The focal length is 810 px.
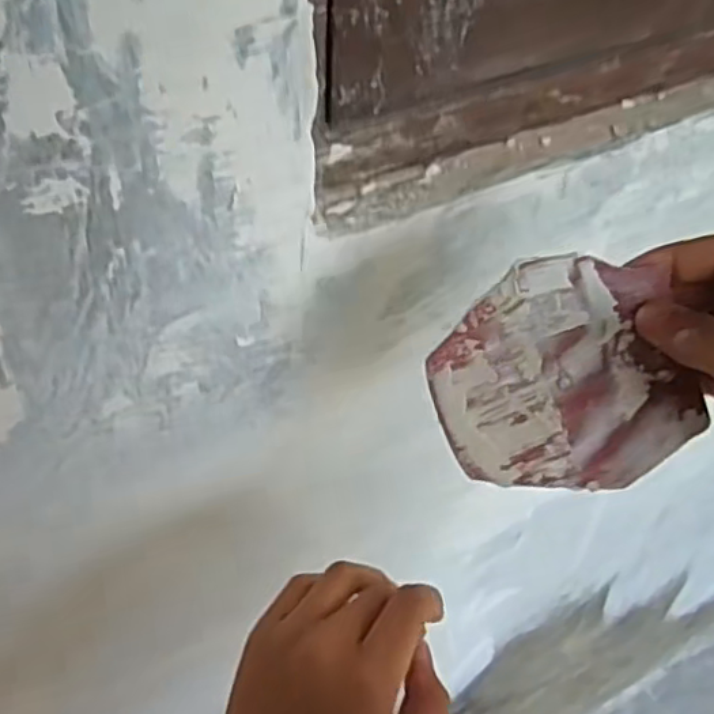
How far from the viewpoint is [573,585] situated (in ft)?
3.109

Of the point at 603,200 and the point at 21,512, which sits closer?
the point at 21,512

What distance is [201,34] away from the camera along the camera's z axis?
0.990 feet

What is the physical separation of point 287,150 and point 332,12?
0.068 metres

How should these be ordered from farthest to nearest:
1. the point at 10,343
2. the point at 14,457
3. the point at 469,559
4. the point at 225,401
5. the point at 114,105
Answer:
the point at 469,559
the point at 225,401
the point at 14,457
the point at 10,343
the point at 114,105

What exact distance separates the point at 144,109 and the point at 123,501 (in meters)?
0.217

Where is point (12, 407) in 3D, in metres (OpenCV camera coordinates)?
(-0.155, 0.023, 0.350)

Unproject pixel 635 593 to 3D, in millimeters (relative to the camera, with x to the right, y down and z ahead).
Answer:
(364, 312, 1102)

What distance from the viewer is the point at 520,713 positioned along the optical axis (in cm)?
110.3

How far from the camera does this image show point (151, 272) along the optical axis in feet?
1.147

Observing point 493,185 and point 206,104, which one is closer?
point 206,104

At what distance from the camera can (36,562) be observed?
0.420m

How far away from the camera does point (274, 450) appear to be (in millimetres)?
479

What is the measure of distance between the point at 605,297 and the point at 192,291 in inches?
7.07

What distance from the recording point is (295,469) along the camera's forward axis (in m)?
0.506

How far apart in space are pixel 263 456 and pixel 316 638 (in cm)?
14.3

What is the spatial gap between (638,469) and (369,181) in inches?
7.72

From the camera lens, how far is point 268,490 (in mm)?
501

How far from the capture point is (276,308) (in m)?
0.405

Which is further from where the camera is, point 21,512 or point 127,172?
point 21,512

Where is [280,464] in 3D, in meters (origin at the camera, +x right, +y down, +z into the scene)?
(-0.048, 0.066, 0.493)

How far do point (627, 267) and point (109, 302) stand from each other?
21.9cm

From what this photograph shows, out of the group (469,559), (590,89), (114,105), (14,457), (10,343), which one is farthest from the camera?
(469,559)
